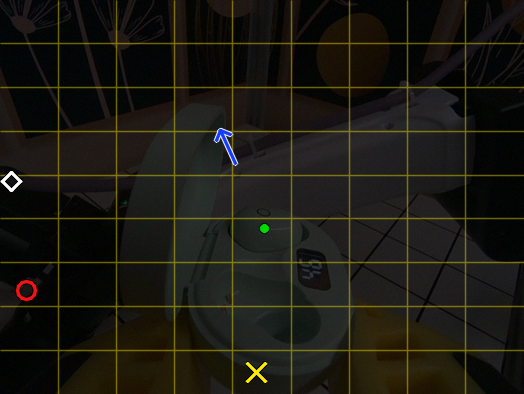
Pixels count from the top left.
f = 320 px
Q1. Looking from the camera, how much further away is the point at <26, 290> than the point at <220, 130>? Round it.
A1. The point at <26, 290> sits 13 inches further back.

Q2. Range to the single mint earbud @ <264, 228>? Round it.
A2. Roughly 4 inches.

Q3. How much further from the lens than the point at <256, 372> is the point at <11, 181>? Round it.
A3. Around 4 inches deeper.

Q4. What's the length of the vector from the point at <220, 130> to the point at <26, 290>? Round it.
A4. It comes to 18 inches.

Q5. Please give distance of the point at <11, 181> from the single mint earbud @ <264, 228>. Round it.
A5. Just about 6 inches.

